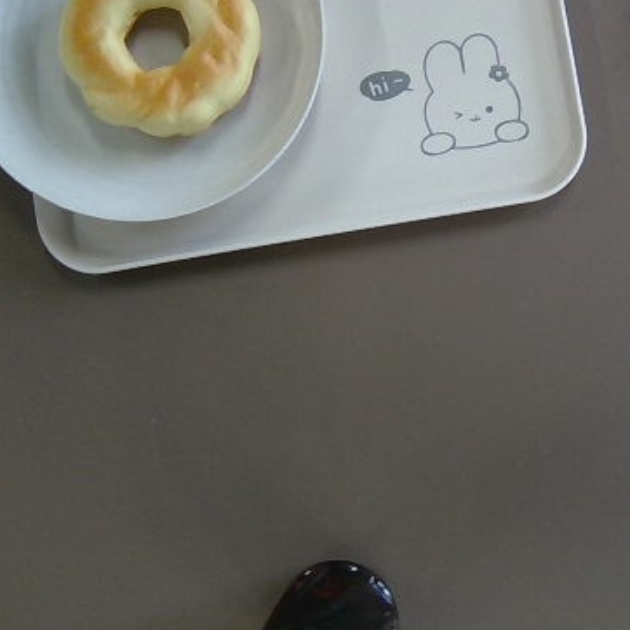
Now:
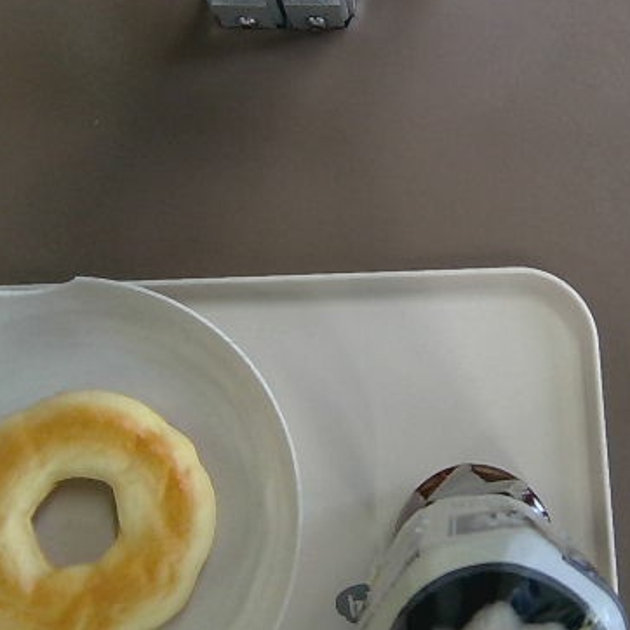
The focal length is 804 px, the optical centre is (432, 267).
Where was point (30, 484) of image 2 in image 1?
[118, 6]
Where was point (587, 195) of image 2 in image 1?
out of view
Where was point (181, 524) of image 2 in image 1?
[234, 22]
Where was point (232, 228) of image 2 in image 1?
out of view
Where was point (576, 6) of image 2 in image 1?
out of view
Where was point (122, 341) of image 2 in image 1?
out of view
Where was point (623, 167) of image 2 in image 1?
out of view
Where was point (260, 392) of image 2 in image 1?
out of view
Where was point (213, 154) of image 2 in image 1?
out of view
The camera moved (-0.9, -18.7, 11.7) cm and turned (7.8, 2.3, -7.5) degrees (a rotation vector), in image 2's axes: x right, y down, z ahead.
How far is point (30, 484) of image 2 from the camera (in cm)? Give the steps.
Same point in image 1: (118, 6)
Lens distortion: small
Without the rotation = (118, 6) rotated by (-7.8, -2.3, 7.5) degrees = (122, 80)
Shift in y = 80 − 484 = -404 px
Pixels from centre = 80 − 267 = -187 px
Depth = (focal length × move down − pixels from centre × move ahead) / shift = (804 × (-18.7) − (-187) × 11.7) / (-404) = (-15034.8 − (-2187.9)) / (-404) = -12846.9 / (-404) = 31.8 cm
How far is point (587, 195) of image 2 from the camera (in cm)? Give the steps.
Same point in image 1: out of view, so can't triangulate
Depth ≈ 37.8 cm
